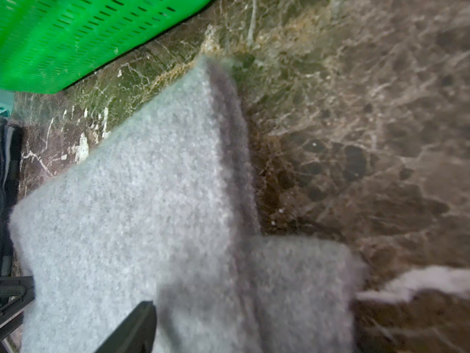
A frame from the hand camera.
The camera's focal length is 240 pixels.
Query: Break down the path from the hand to the green basket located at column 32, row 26 into its three gripper-frame parts. I need it in inches.
Result: 4.9 in left, 4.0 in up and 4.1 in forward to get there.
